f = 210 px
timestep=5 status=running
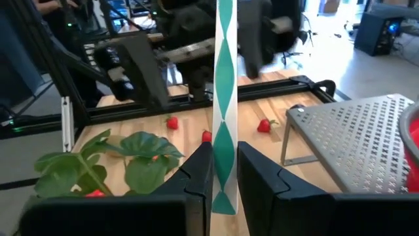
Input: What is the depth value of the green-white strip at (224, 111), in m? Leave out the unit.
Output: 0.101
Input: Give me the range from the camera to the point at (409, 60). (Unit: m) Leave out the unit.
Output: 2.675
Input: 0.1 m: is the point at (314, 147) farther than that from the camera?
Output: Yes
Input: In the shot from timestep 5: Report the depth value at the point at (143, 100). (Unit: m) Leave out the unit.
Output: 0.198
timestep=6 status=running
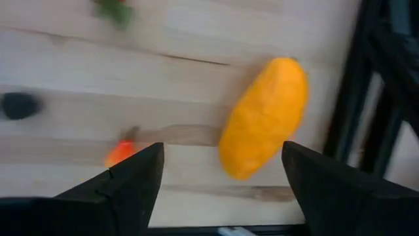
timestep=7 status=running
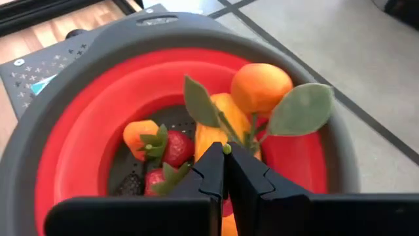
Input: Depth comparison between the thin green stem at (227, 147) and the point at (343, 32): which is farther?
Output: point at (343, 32)
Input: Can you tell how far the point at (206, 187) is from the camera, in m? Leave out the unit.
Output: 0.063
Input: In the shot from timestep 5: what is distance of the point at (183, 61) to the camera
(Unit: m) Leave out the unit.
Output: 0.200
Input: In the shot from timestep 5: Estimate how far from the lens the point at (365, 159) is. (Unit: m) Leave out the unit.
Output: 0.278
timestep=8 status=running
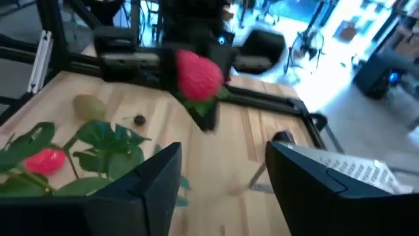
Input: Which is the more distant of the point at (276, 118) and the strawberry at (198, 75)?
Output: point at (276, 118)
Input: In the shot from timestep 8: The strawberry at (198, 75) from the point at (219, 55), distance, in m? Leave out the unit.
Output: 0.054
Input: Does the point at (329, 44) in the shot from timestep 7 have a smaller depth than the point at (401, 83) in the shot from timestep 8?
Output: Yes
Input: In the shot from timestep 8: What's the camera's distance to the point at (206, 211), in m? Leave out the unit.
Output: 0.387
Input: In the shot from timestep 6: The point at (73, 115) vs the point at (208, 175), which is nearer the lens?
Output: point at (73, 115)
